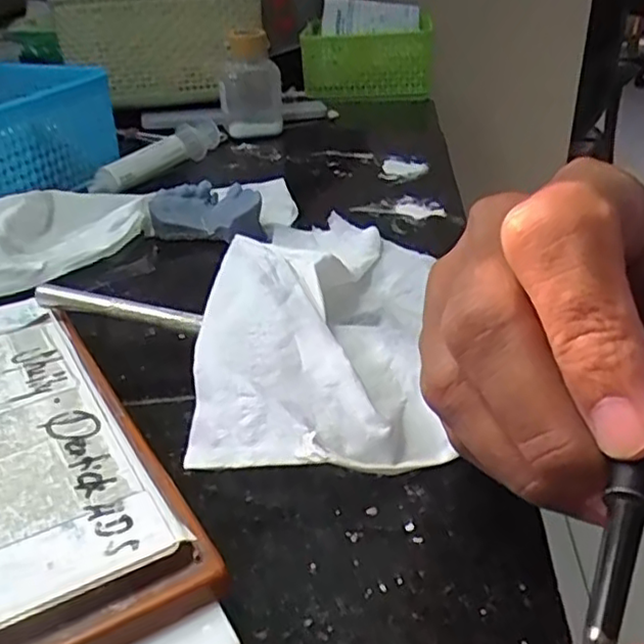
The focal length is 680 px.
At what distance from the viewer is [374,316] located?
270mm

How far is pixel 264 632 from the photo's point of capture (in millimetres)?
155

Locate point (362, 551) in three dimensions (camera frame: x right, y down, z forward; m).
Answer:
(0.010, 0.059, 0.175)

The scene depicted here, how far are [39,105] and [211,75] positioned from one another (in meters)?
0.224

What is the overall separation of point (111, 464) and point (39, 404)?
38mm

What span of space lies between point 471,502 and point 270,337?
0.077 meters

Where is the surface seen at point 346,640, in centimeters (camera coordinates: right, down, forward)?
(0.5, 7.2, 15.3)

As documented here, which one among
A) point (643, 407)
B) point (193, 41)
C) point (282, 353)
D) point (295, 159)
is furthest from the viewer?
point (193, 41)

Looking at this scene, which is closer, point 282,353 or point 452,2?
point 282,353

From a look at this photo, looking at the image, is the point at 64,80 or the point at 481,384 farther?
the point at 64,80

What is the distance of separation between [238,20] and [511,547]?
0.478 metres

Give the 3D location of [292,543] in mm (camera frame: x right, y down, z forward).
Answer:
(-8, 58, 177)

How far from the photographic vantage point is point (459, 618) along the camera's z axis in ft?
0.517

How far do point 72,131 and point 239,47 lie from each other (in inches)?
5.92

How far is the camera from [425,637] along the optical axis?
0.154 meters

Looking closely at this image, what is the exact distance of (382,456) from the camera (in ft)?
0.643

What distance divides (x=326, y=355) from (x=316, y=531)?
54mm

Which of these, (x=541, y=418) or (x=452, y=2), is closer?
(x=541, y=418)

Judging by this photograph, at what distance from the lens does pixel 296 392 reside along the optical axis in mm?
202

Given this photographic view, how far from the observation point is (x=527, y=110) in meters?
1.213

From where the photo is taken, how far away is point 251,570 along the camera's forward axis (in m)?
0.170

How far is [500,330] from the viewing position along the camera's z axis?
0.439ft

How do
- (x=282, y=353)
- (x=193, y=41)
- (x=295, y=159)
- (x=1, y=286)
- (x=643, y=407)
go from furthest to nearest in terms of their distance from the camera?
(x=193, y=41) → (x=295, y=159) → (x=1, y=286) → (x=282, y=353) → (x=643, y=407)
